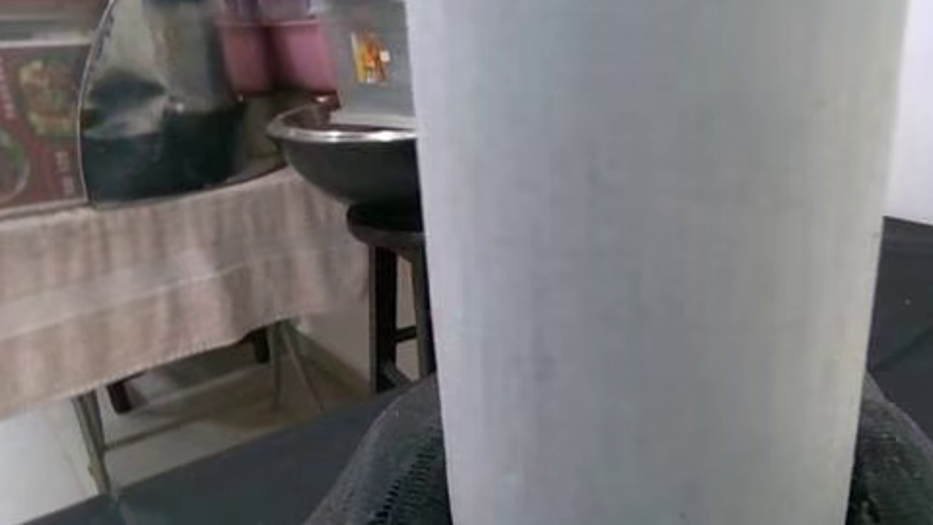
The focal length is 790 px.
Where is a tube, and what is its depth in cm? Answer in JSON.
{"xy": [652, 230], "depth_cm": 5.1}
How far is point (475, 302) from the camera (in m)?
0.056
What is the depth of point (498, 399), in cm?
5.6
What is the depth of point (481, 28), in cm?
5.2
